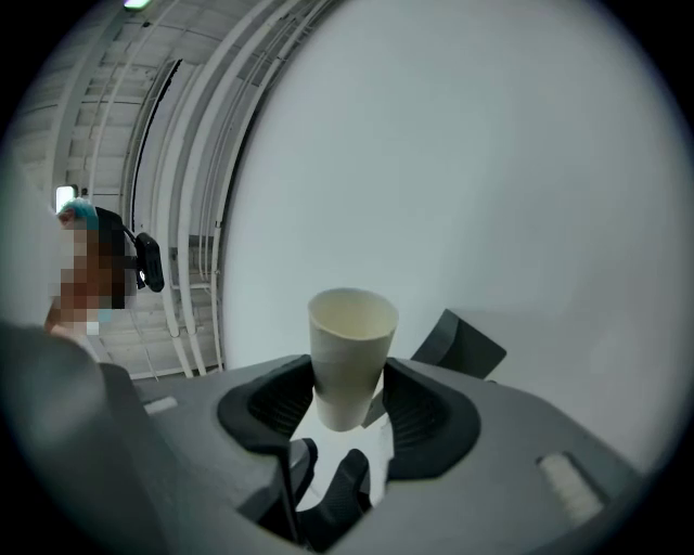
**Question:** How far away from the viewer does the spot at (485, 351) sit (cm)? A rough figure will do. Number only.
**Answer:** 15

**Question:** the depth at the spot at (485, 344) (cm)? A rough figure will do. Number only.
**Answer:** 15

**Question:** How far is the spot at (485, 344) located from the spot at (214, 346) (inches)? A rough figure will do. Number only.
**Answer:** 105

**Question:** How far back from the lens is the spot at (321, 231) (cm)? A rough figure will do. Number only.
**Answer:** 35

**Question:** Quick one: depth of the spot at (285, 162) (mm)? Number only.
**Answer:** 481

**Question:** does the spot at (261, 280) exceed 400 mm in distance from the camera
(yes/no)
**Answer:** yes

